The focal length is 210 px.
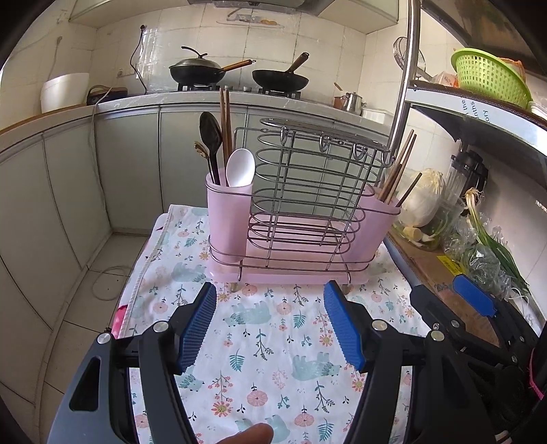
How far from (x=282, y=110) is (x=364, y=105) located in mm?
671

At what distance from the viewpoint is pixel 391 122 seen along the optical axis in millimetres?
862

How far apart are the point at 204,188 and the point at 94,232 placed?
0.663 meters

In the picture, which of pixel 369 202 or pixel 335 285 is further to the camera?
pixel 369 202

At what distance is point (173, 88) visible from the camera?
106.4cm

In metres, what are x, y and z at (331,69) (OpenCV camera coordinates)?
(0.417, -1.139, 1.108)

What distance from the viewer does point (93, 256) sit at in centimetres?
81.7

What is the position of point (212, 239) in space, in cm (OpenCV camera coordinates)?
(-8.3, 1.1, 28.9)

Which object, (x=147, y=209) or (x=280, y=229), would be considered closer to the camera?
(x=280, y=229)

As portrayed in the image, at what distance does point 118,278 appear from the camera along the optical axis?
797mm

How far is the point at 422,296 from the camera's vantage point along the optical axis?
117 millimetres

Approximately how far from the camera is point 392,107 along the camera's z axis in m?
0.889

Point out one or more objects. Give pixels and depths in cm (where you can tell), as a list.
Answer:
- wire utensil rack (307, 191)
- white spoon (240, 167): 23.7 cm
- floral cloth (259, 335): 25.7 cm
- green basket (489, 75)
- black spoon (209, 136): 23.1 cm

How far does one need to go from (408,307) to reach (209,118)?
0.438 m

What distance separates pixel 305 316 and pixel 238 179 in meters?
0.211

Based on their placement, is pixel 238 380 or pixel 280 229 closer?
pixel 238 380

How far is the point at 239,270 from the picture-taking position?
300 mm

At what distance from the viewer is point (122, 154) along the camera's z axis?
774 millimetres
